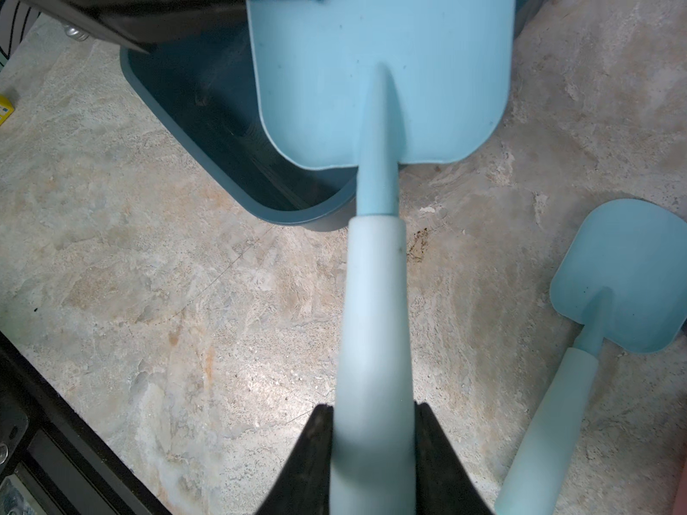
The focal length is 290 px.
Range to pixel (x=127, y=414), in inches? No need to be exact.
10 inches.
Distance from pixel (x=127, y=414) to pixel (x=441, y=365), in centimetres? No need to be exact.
26 centimetres.
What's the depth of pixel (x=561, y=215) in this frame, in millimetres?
193 millimetres.
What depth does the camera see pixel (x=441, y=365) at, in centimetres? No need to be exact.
20 centimetres.
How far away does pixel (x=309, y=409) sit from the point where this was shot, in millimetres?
214 millimetres.
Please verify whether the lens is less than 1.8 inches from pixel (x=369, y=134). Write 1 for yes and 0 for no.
0
